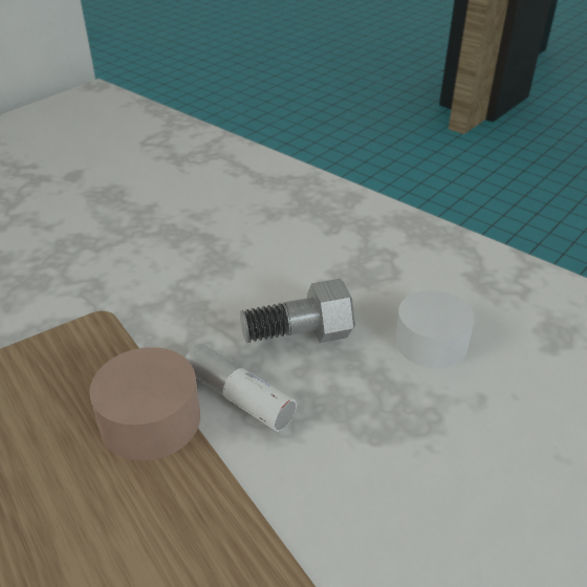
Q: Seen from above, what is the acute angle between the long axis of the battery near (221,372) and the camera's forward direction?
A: 51 deg.
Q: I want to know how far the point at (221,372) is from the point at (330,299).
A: 7 cm.
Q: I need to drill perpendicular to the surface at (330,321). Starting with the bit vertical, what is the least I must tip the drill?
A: 60 deg.
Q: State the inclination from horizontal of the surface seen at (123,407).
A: 0 deg.
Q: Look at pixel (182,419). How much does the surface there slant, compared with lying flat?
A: 90 deg.
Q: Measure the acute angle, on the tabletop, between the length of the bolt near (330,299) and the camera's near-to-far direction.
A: 74 deg.
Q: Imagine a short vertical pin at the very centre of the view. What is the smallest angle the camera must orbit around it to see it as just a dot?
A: 50 deg.
